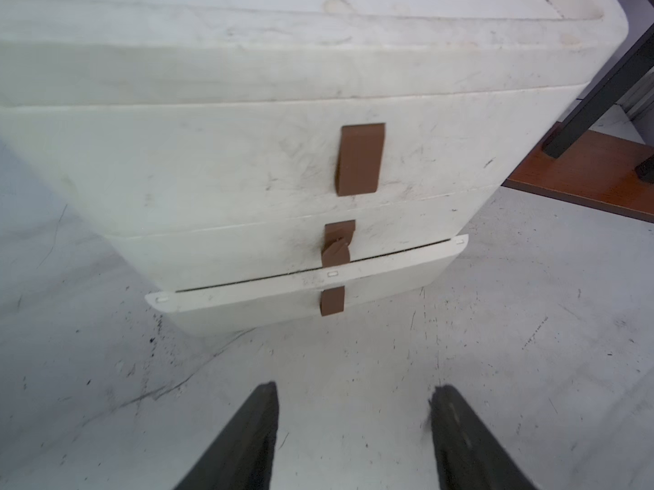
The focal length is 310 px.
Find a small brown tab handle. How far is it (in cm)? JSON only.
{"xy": [360, 155], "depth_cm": 13.9}
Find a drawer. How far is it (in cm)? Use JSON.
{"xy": [206, 311], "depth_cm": 22.5}
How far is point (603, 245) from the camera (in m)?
0.420
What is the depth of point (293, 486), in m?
0.238
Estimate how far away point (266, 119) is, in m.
0.115
